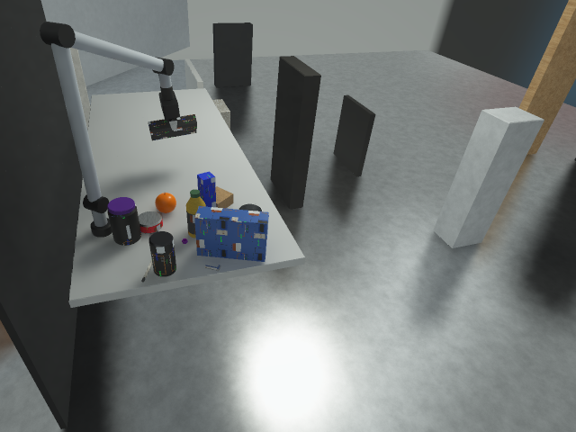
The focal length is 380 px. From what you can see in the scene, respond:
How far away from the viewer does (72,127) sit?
978 mm

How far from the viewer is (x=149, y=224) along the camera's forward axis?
1201 mm

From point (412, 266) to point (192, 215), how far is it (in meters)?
1.39

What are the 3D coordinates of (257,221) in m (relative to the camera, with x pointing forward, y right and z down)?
(1.081, -0.087, 0.017)

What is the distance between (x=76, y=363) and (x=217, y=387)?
1.893ft

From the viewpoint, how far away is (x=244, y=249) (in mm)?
1137

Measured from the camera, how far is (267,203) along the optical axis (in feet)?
4.65

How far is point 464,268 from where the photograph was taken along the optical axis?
7.084 ft

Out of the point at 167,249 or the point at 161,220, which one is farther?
the point at 161,220

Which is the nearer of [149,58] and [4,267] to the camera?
[4,267]

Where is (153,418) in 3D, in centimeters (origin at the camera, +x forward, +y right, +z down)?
(133.0, -48.2, 72.8)

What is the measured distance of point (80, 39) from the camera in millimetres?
906

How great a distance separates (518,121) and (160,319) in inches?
73.46

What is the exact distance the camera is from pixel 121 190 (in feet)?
4.60

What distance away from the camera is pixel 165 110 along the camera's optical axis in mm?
1328

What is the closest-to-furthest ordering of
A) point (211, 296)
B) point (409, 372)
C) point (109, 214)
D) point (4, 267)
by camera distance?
point (4, 267)
point (109, 214)
point (409, 372)
point (211, 296)

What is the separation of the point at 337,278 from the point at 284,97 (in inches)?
42.67
